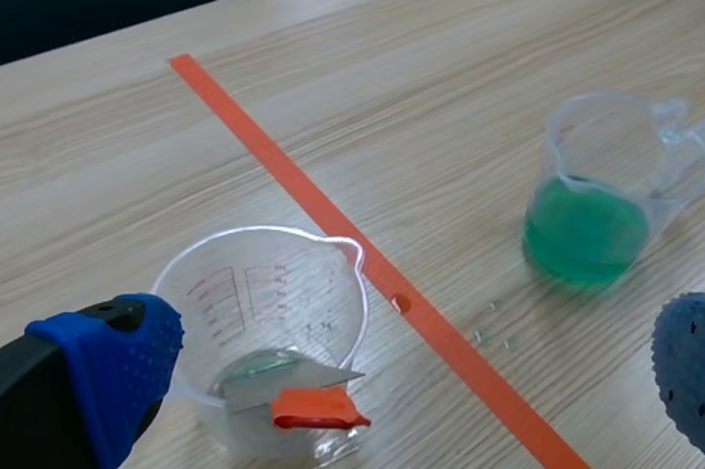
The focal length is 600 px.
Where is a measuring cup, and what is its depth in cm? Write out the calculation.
Position in the image: (625, 166)
Edge pixels: (600, 281), (641, 98)
Size in pixels = √((641 - 600)² + (281 - 98)²) = 188 px
Real size ≈ 11.3 cm
Distance = focal length × real size / size in pixels = 600 × 11.3 / 188 = 36.1 cm
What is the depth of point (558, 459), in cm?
31.2
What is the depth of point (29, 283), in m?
0.360
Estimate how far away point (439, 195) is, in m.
0.422
